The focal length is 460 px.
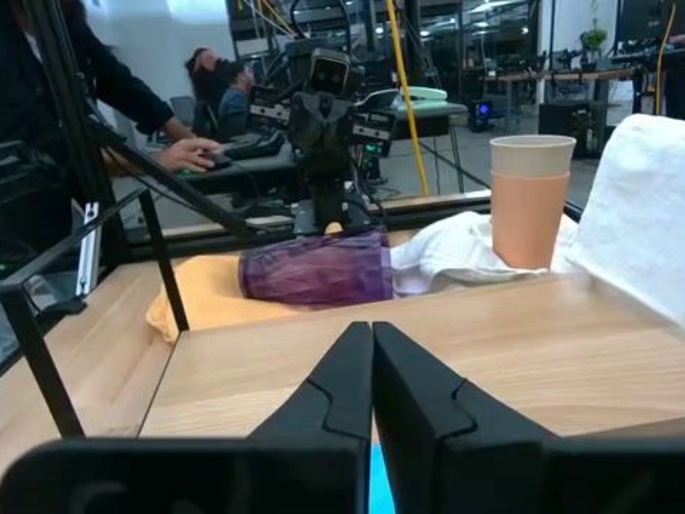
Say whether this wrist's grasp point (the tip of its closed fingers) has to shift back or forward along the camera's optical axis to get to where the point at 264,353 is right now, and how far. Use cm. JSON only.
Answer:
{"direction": "forward", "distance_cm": 26.8}

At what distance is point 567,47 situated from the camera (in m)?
5.123

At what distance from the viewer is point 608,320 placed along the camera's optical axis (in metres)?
0.366

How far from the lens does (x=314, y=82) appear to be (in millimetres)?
584

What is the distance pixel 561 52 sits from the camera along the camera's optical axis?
5.141 m

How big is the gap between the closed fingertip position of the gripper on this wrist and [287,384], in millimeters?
239

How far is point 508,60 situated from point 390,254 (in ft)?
18.143

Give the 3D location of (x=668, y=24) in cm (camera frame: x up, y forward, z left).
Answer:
(216.6, 438.4, -304.5)

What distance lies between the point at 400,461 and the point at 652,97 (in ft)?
18.777

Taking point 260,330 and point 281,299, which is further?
point 281,299

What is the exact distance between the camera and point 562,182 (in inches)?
18.34

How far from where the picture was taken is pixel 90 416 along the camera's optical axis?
391 mm

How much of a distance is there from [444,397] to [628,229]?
361 mm

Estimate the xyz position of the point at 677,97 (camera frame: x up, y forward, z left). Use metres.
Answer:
(1.549, 4.565, -3.257)

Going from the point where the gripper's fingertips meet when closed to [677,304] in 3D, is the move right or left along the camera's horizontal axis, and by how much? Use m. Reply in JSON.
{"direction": "right", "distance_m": 0.227}

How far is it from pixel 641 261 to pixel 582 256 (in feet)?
0.185

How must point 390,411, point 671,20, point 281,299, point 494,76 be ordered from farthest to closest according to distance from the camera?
1. point 494,76
2. point 671,20
3. point 281,299
4. point 390,411

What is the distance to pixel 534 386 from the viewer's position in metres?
0.302

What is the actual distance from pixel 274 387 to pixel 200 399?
0.175 ft

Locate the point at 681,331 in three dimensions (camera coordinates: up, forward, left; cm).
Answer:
(-5.5, 34.1, -24.7)

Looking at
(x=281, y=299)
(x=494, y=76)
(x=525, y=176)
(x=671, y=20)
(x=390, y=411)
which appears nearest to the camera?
(x=390, y=411)

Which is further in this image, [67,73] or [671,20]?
[671,20]

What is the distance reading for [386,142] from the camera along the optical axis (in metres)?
0.599

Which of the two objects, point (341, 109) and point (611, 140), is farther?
point (341, 109)

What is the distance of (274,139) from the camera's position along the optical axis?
4.299 feet

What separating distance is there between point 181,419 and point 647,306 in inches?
13.73

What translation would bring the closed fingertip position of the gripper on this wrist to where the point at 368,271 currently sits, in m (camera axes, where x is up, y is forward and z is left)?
(0.003, 0.397, -0.020)
